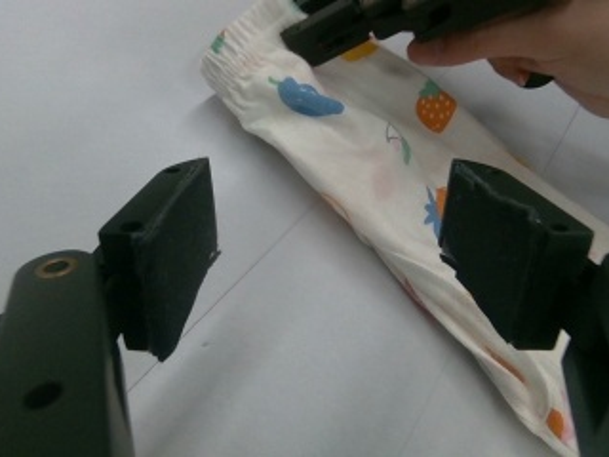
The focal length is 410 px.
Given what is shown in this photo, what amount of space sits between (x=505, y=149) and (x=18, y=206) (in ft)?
0.857

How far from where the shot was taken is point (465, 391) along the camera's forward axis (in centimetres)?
18.1

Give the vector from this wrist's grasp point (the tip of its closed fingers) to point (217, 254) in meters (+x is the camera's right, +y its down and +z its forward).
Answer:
(-0.039, 0.015, 0.064)

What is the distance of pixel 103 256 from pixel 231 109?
0.452 feet

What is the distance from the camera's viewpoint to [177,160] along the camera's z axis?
0.191 m

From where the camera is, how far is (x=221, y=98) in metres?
0.202

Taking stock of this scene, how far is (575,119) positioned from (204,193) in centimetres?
31.3

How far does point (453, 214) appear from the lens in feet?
0.356

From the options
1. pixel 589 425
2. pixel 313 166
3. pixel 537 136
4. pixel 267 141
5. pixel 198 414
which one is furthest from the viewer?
pixel 537 136

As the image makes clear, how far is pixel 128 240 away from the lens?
74 mm

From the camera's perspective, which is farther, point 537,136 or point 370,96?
point 537,136

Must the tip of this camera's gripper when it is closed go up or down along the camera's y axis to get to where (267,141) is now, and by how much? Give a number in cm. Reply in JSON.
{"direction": "up", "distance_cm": 4.0}

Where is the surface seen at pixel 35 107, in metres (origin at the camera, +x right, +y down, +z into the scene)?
(-0.121, -0.054, 0.181)

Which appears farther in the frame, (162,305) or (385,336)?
(385,336)

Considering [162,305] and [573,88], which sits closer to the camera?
[162,305]

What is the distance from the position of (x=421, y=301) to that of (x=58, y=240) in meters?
0.156

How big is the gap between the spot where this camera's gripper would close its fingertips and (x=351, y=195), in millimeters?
85

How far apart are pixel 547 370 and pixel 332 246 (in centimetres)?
10.8

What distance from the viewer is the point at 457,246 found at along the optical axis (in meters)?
0.107

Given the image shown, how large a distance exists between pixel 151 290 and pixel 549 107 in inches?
12.80

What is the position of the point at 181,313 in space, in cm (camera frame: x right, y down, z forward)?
(-2.8, 1.9, 9.3)

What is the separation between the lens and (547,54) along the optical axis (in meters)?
0.187

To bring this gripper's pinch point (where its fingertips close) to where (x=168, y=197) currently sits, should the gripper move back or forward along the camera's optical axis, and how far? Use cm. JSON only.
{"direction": "back", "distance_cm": 1.9}

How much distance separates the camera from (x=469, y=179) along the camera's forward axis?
0.101 m

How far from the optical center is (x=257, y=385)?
0.511 feet

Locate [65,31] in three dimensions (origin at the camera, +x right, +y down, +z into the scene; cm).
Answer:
(-12.2, -10.0, 20.6)

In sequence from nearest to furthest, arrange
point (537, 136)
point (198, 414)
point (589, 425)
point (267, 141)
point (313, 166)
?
point (589, 425) < point (198, 414) < point (313, 166) < point (267, 141) < point (537, 136)
